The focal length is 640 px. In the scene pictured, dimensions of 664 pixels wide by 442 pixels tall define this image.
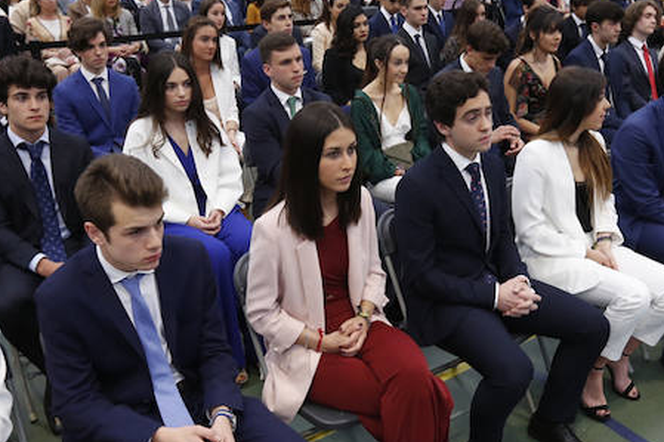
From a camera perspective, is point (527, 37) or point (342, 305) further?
point (527, 37)

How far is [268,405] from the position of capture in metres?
2.41

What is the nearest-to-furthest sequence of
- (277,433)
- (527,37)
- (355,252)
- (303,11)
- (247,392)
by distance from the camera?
1. (277,433)
2. (355,252)
3. (247,392)
4. (527,37)
5. (303,11)

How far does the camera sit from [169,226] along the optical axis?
134 inches

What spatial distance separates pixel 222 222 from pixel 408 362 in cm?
158

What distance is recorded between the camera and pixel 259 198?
12.8 feet

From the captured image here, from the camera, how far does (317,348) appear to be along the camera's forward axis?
8.02 feet

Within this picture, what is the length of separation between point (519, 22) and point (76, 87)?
22.4ft

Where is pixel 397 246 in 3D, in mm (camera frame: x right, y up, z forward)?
(304, -119, 2969)

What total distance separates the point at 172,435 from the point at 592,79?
2390 mm

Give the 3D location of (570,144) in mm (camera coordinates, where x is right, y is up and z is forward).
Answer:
(1177, 377, 3153)

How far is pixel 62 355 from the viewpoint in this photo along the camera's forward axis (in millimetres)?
2042

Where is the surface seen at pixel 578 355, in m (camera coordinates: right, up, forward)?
(1.09, -0.60, 2.80)

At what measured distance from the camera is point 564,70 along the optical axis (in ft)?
10.2

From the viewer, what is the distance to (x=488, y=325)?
2.67m

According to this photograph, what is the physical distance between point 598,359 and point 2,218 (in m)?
2.99

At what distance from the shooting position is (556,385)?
9.43 ft

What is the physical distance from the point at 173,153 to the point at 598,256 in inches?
89.2

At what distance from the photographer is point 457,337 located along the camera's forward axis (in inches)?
106

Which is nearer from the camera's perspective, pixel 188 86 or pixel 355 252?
pixel 355 252

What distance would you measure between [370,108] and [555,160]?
4.69ft

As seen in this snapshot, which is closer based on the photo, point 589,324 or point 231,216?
point 589,324

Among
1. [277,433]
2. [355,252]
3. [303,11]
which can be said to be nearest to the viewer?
[277,433]
